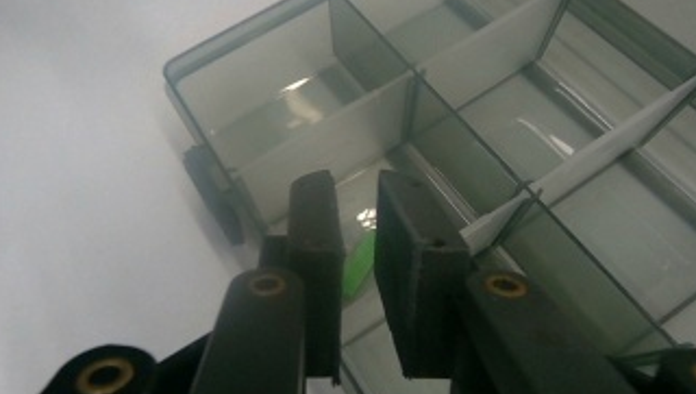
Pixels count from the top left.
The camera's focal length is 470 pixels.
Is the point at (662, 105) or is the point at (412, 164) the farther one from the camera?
The point at (412, 164).
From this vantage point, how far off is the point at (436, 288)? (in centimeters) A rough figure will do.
7 cm.
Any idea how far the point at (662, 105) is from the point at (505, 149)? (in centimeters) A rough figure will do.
5 cm.
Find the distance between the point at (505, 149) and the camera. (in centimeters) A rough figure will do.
18 cm.
